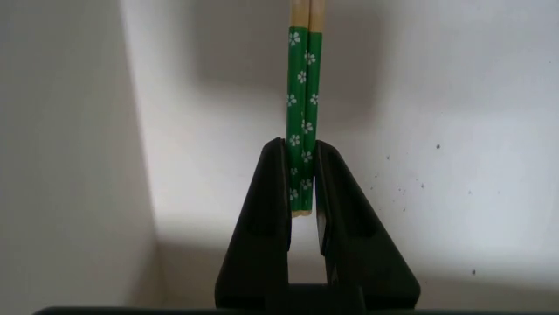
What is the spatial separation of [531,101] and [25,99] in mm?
228

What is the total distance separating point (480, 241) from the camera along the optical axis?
7.01 inches

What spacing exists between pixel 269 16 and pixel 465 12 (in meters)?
0.092

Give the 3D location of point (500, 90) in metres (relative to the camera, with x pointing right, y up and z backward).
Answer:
(0.111, 0.033, -0.141)

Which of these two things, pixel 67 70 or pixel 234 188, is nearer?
pixel 67 70

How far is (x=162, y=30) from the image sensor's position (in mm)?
152

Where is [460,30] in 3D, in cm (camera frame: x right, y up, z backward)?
(8.6, 6.0, -13.4)

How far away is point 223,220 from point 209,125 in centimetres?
7.0

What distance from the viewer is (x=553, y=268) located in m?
0.178

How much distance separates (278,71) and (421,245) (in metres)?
0.143

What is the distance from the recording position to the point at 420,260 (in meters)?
0.191

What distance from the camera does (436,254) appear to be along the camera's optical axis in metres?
0.187

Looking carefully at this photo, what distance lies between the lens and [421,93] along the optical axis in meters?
0.147

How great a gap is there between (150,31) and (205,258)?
160mm

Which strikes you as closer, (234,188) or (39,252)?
(39,252)

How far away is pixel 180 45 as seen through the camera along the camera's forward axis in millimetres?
155

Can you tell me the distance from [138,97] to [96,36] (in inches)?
1.54

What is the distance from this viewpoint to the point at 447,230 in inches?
7.02

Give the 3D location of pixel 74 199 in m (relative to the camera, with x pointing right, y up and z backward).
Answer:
(-0.101, -0.021, -0.141)

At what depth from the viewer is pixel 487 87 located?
0.141m
